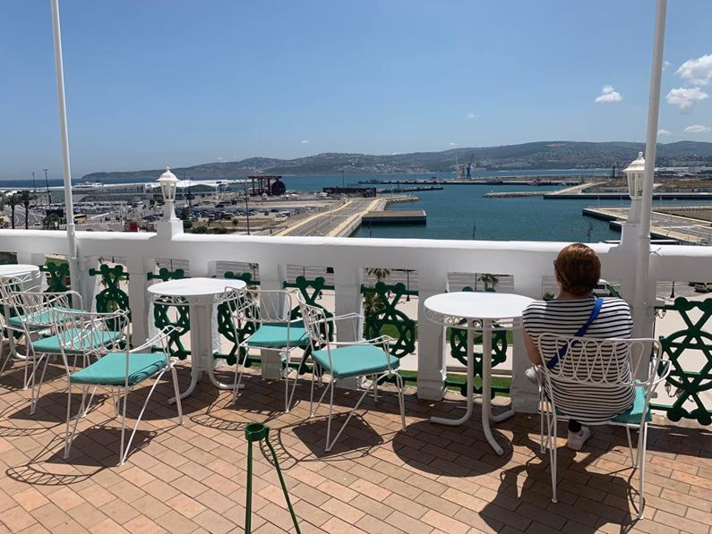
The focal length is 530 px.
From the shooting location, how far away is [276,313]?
3975mm

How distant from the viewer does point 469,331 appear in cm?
305

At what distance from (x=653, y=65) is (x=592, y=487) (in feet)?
7.81

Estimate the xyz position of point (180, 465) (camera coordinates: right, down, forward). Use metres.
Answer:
(-0.95, 1.08, 2.86)

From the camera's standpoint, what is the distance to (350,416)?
3.28 m

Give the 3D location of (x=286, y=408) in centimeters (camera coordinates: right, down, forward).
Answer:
(-48, 96, 360)

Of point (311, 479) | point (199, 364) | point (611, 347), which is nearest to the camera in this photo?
point (611, 347)

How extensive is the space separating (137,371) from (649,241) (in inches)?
124

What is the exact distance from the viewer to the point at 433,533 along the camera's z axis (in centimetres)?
225

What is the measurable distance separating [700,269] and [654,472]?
124cm

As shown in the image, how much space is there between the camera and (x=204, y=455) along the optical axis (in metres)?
2.97

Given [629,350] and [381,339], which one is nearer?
[629,350]

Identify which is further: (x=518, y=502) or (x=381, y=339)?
(x=381, y=339)

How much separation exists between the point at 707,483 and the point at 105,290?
4523mm

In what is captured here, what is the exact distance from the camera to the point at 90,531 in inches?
89.5

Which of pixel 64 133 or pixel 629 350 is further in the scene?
pixel 64 133

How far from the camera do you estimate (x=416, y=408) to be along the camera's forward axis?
3.61 metres

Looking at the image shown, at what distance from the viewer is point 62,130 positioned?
4.73m

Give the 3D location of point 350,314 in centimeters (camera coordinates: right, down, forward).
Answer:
(-4, 33, 368)

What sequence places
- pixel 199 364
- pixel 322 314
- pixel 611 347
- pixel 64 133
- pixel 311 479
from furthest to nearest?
1. pixel 64 133
2. pixel 199 364
3. pixel 322 314
4. pixel 311 479
5. pixel 611 347

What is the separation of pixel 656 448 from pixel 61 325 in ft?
12.3

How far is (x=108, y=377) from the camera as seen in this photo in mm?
2912

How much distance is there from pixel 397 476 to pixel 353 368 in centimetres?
62
